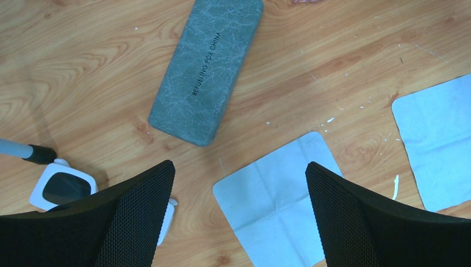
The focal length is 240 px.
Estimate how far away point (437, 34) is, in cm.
26.9
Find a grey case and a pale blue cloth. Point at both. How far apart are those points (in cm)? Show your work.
Grey case: at (200, 78), depth ≈ 23.5 cm
Pale blue cloth: at (432, 111), depth ≈ 26.7 cm
Offset across the image ≈ 25.8 cm
Depth offset = 26.7 - 23.5 = 3.2 cm
Total distance = sqrt(offset across the image^2 + depth offset^2) = sqrt(25.8^2 + 3.2^2) = 26.0 cm
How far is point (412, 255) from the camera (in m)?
0.058
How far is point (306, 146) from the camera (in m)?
0.268
